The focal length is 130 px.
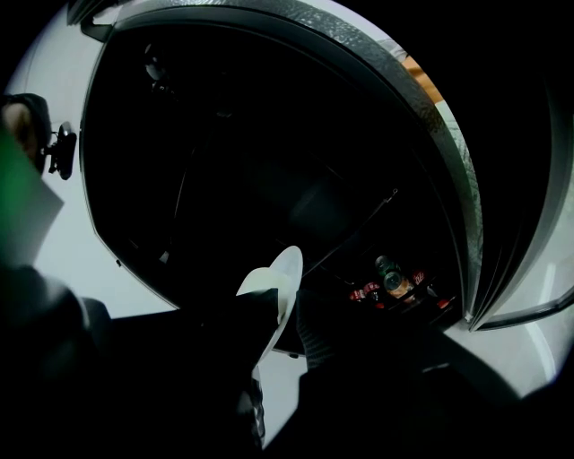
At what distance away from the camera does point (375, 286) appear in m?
0.367

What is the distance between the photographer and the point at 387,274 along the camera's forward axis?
321 mm

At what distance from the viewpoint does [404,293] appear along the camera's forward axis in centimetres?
27.8
